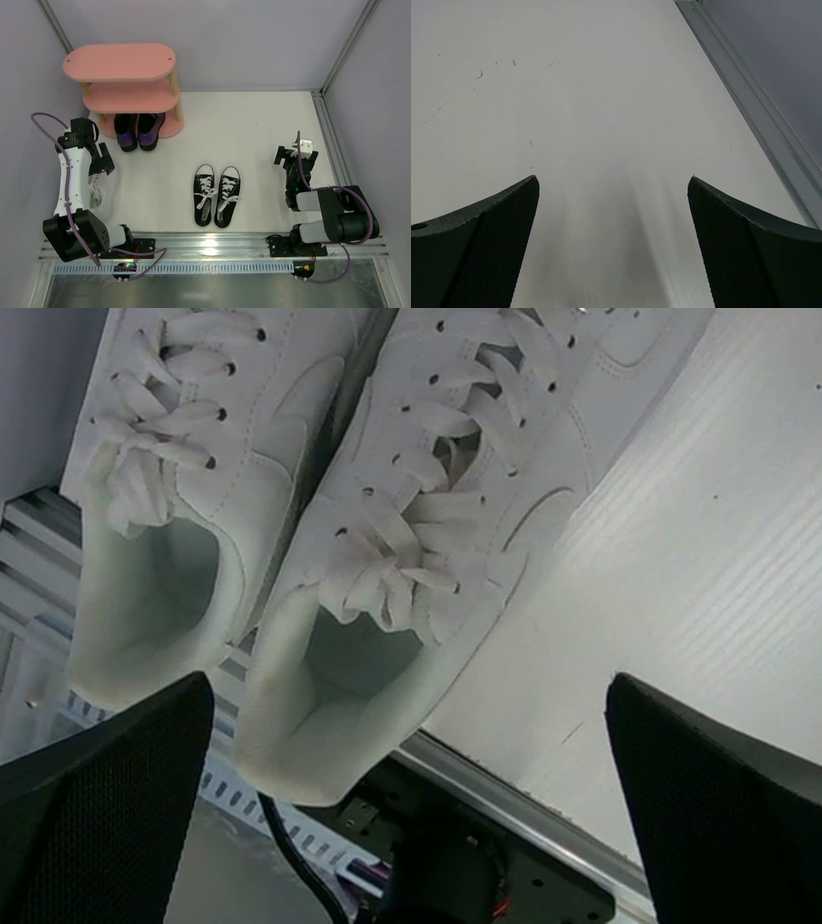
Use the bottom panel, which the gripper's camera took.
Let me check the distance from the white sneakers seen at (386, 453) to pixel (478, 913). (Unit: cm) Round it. Roughly 25 centimeters.
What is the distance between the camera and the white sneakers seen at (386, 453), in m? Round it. Roughly 0.18 meters.
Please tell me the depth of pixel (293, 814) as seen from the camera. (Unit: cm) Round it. Roughly 41 centimeters.
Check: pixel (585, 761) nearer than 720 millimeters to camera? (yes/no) Yes.
